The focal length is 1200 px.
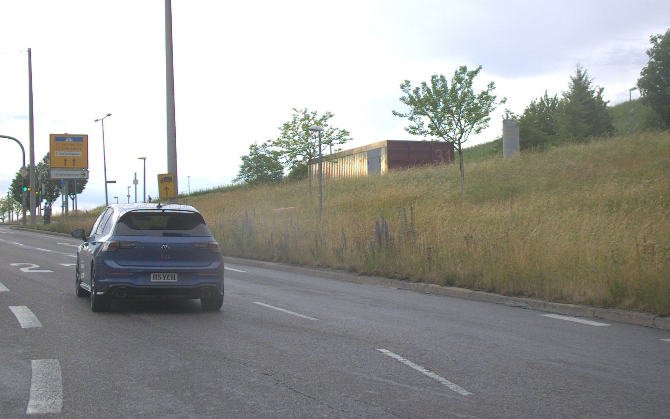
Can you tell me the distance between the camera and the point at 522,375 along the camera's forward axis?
33.8ft

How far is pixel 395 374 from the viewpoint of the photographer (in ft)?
33.5

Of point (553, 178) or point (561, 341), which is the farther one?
point (553, 178)

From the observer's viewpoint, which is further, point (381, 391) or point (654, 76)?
point (654, 76)

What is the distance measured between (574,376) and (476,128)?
1324 inches

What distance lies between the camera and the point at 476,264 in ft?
68.3

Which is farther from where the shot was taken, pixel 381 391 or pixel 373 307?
pixel 373 307

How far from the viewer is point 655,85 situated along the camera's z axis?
33232 millimetres

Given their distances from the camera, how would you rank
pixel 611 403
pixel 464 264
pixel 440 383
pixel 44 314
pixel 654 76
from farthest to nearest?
pixel 654 76 → pixel 464 264 → pixel 44 314 → pixel 440 383 → pixel 611 403

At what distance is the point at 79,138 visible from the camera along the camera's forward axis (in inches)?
2463

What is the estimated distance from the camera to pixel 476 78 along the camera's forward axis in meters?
43.3

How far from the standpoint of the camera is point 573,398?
29.6 feet

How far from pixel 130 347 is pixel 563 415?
207 inches

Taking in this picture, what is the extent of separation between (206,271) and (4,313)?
2.95 meters

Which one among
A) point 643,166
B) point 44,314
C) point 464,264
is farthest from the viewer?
point 643,166

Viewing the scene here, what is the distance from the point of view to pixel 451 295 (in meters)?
20.1

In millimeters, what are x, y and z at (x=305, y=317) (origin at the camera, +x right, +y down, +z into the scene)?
(-352, 1428, 15302)

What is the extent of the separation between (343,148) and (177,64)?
12518 mm

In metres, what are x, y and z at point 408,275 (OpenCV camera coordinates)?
(1.42, 1.31, 22.48)

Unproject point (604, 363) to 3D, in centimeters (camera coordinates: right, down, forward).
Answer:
(254, 147, 1118)

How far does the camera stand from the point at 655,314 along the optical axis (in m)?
15.4

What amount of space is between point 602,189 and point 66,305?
87.3 feet

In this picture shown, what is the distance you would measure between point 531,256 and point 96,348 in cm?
963
